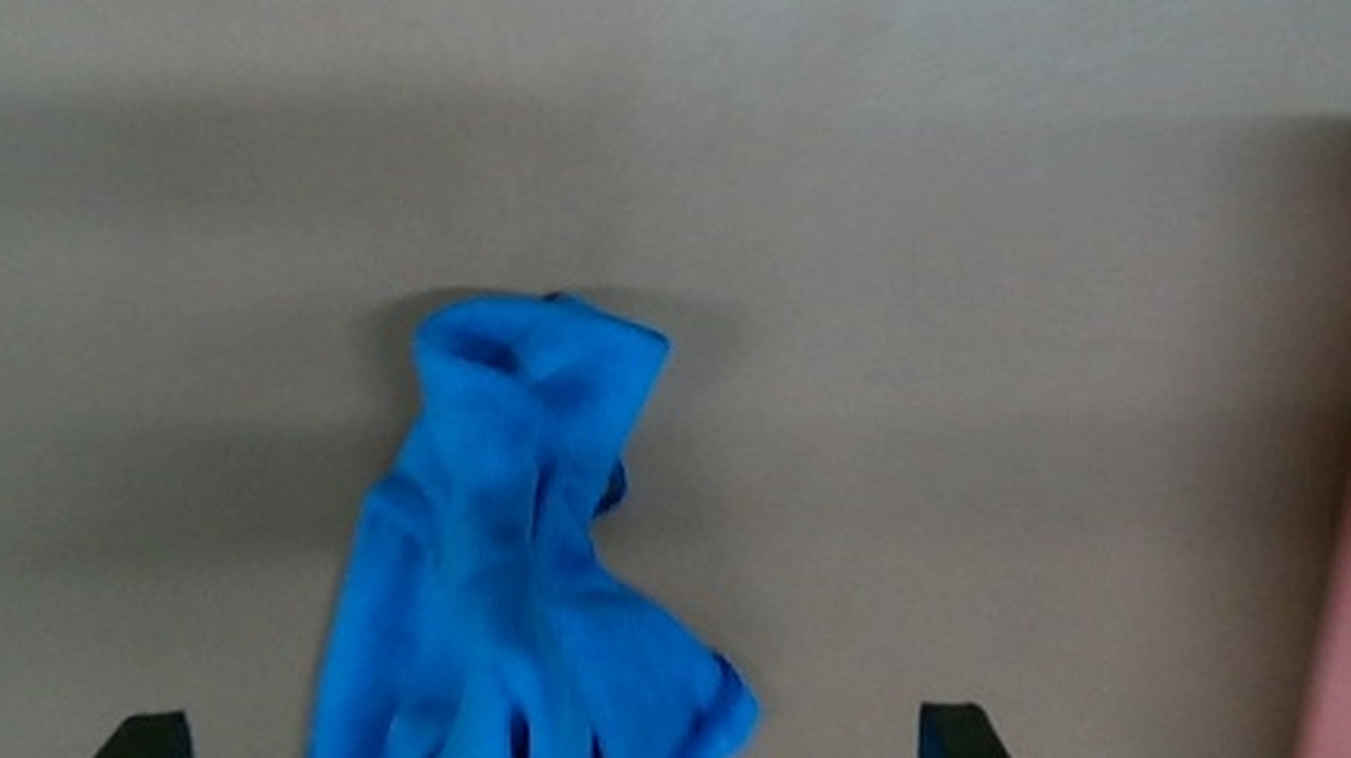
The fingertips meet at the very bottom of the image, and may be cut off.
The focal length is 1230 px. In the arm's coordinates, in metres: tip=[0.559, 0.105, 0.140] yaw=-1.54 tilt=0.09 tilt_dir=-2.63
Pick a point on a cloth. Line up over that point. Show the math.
Cloth: pixel (521, 613)
Where the gripper would land: (565, 463)
Offset right in the image ≈ -0.010 m
Offset up in the image ≈ -0.028 m
Image right, in the arm's axes = (cos(yaw), sin(yaw)) = (cos(-1.54), sin(-1.54)) = (0.031, -1.000)
Image up, in the arm's axes = (-sin(yaw), cos(yaw)) = (1.000, 0.031)
Move = offset right * image right + offset up * image up = -0.010 * (0.031, -1.000) + (-0.028) * (1.000, 0.031) = (-0.028, 0.009) m
New position = tip + move = (0.559, 0.105) + (-0.028, 0.009) = (0.531, 0.114) m
Distance to move = sqrt((-0.028)^2 + 0.009^2) = 0.029 m
Lined up already (within 0.02 m)? 0.029 >= 0.02, so no
